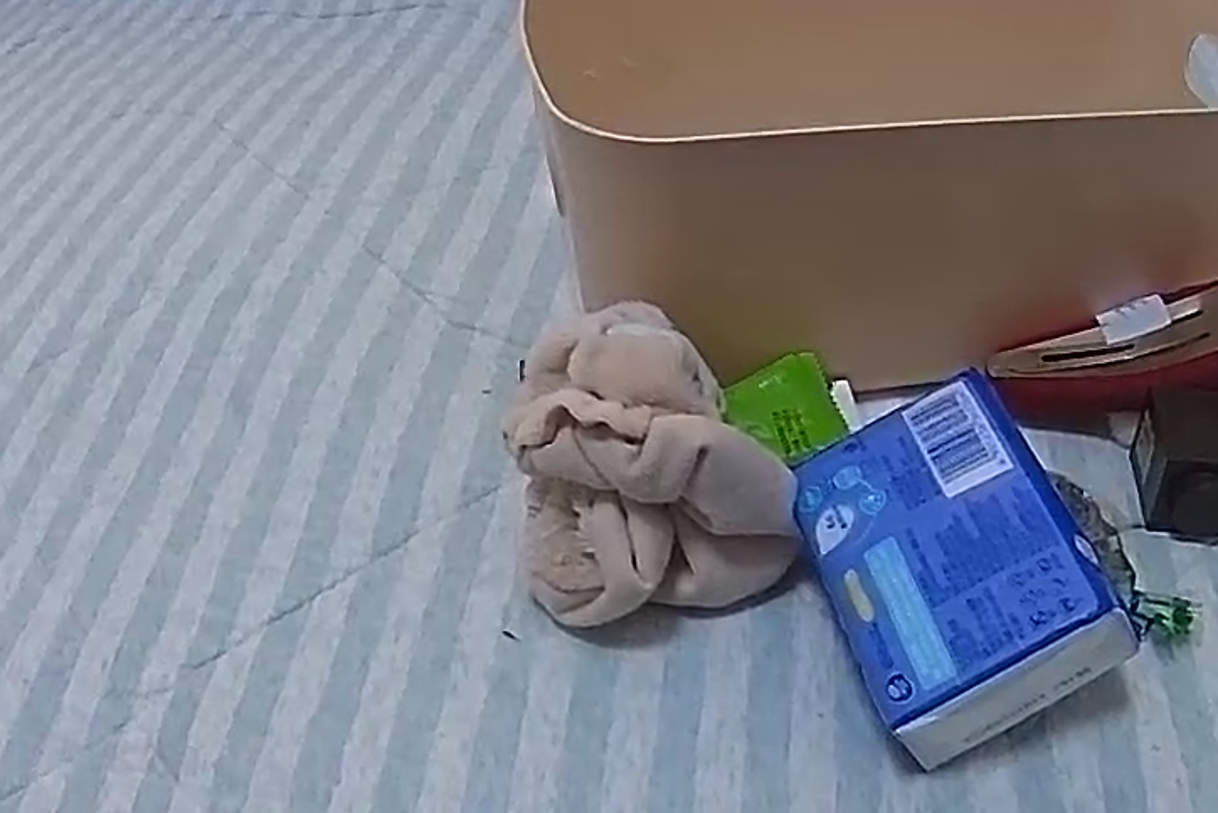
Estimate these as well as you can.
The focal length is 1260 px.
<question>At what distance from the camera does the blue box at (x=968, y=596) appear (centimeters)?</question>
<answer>I'd estimate 32.1 cm.</answer>
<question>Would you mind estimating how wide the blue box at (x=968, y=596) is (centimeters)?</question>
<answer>I'd estimate 6.8 cm.</answer>
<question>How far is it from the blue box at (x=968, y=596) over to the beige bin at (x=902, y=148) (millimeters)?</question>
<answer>Around 143 mm.</answer>
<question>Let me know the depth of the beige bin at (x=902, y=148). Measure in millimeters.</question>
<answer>Roughly 369 mm.</answer>
